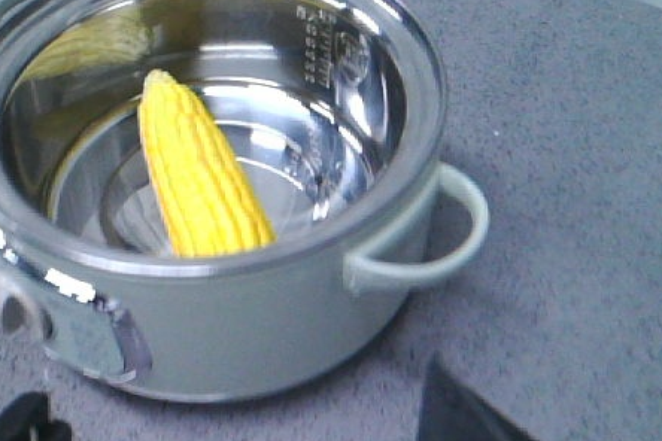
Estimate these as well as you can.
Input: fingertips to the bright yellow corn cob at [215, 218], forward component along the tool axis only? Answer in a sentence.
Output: Along the tool axis, the bright yellow corn cob at [215, 218] sits beyond the tool tip by 0.241 meters.
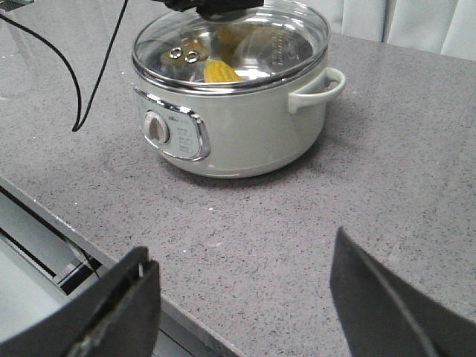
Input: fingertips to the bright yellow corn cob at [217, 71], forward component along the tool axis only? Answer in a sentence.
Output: Along the tool axis, the bright yellow corn cob at [217, 71] sits beyond the tool tip by 0.411 meters.
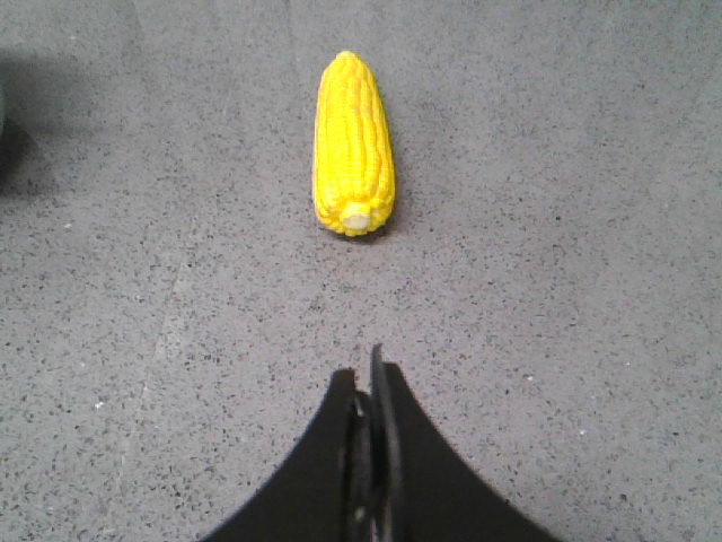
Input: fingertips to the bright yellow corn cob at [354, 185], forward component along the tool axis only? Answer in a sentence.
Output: Along the tool axis, the bright yellow corn cob at [354, 185] sits beyond the tool tip by 0.221 meters.
